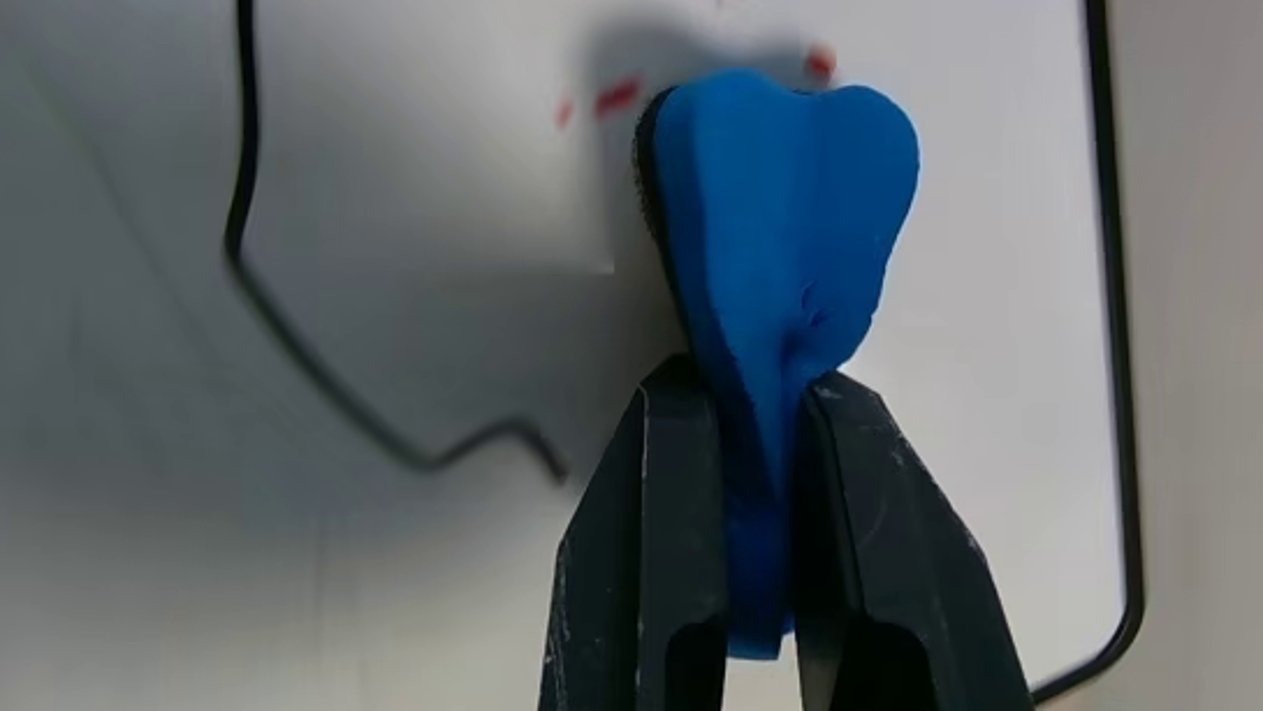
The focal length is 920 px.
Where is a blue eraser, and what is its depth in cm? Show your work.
Location: (784, 188)
Edge pixels: (783, 86), (783, 635)
Size in the image = 635 - 86 = 549 px
Real size: about 6.6 cm
Distance = focal length * real size / size in the image = 920 * 6.6 / 549 = 11.1 cm
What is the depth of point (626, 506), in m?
0.09
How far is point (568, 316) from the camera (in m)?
0.13
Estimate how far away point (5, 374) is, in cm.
11.0
